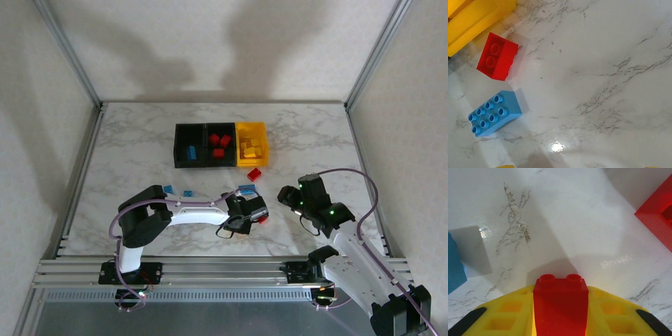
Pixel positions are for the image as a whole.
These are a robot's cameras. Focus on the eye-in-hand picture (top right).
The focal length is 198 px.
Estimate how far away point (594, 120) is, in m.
0.194
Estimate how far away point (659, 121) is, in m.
0.168
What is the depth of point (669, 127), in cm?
16.5
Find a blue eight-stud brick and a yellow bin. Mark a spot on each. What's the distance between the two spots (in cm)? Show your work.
Blue eight-stud brick: at (494, 112), depth ≈ 22.6 cm
Yellow bin: at (473, 18), depth ≈ 22.4 cm
Offset across the image ≈ 11.1 cm
Depth offset = 22.6 − 22.4 = 0.2 cm
Total distance = √(offset across the image² + depth offset²) = √(11.1² + 0.2²) = 11.1 cm
